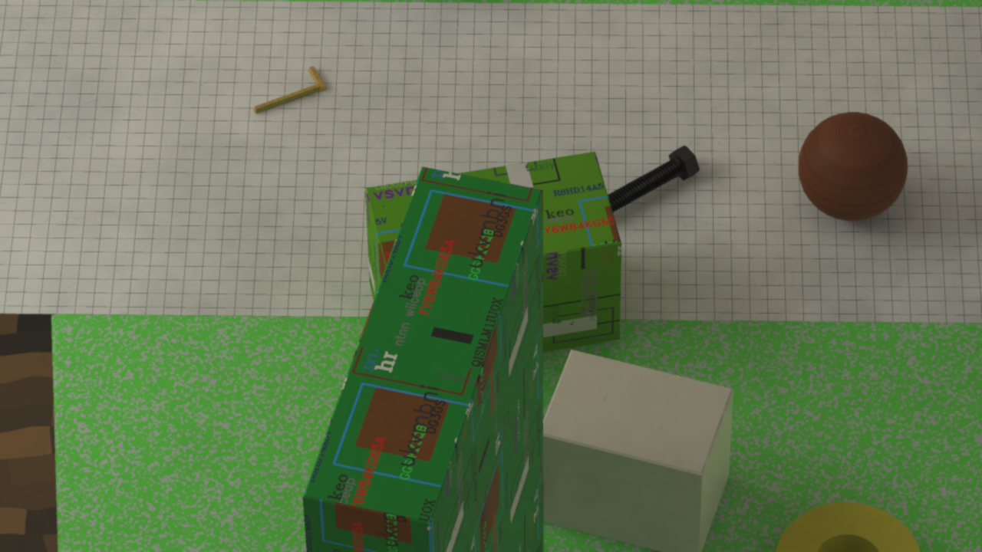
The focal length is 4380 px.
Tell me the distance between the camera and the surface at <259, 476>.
2.18 metres
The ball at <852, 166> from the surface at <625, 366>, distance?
0.19 metres
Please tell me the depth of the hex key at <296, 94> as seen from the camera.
2.34 metres
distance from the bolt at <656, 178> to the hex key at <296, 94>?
0.20 metres
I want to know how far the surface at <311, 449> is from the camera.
2.19 metres
